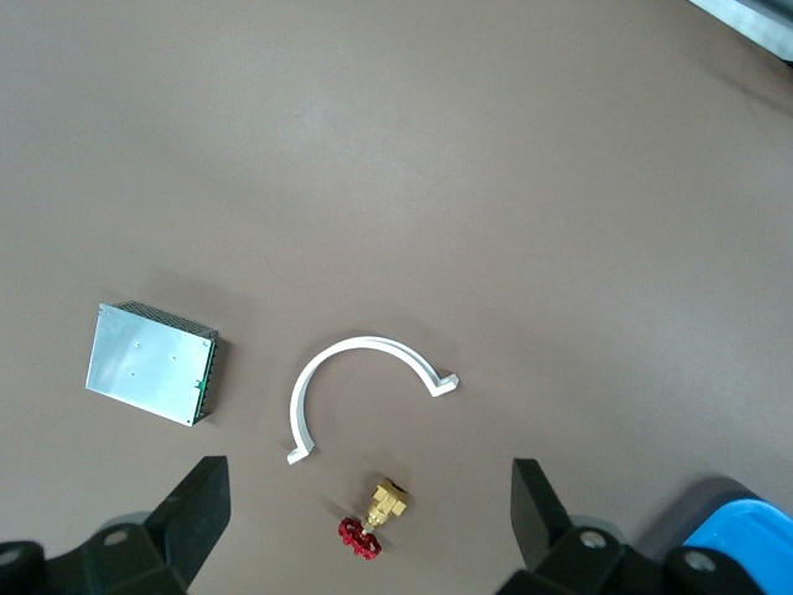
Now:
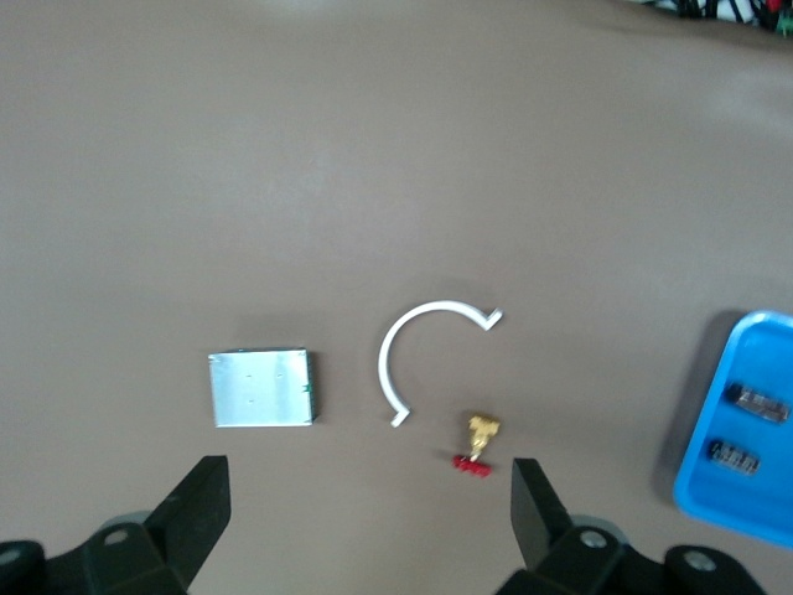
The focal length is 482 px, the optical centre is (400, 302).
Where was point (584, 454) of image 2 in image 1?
[492, 570]
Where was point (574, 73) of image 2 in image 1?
[660, 124]
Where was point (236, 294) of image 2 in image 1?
[159, 240]
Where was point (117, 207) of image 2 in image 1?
[49, 82]
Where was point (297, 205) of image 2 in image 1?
[265, 161]
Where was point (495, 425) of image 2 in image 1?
[401, 505]
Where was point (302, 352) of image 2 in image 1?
[208, 342]
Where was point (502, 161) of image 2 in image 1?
[528, 201]
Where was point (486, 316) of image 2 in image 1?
[438, 380]
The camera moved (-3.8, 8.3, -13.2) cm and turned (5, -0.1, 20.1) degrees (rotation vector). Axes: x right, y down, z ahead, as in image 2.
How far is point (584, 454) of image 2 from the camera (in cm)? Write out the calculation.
Same point in image 1: (492, 570)
Lens distortion: small
With the camera's turn undone = (492, 570) rotated by (-5, 0.1, -20.1) degrees = (596, 575)
Shift in y = 575 - 454 = 121 px
Pixels from centre = 575 - 302 = 273 px
Depth = (focal length · move down - pixels from centre · move ahead) / shift = (482 · 8.3 - 273 · (-13.2)) / 121 = (4000.6 - (-3603.6)) / 121 = 7604.2 / 121 = 62.8 cm
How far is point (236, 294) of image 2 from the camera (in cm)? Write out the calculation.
Same point in image 1: (159, 240)
Lens distortion: small
With the camera's turn undone = (159, 240) rotated by (-5, 0.1, -20.1) degrees = (161, 368)
Shift in x = 161 - 236 = -75 px
Pixels from centre = 161 - 400 = -239 px
Depth = (focal length · move right - pixels from centre · move ahead) / shift = (482 · (-3.8) - (-239) · (-13.2)) / (-75) = (-1831.6 - 3154.8) / (-75) = -4986.4 / (-75) = 66.5 cm
